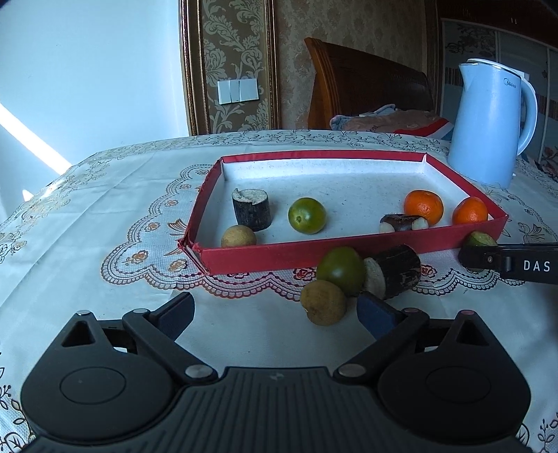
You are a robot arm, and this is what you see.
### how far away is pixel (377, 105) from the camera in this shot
Estimated at 138.1 centimetres.

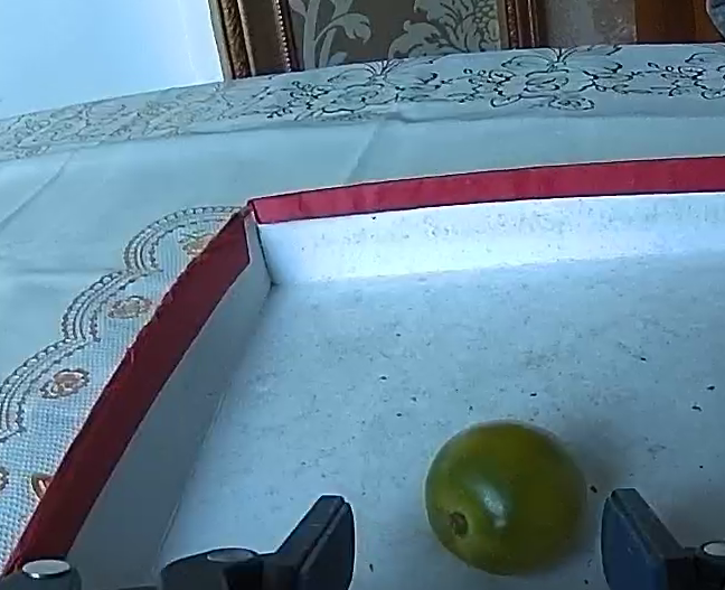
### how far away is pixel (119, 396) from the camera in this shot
Estimated at 21.2 centimetres.

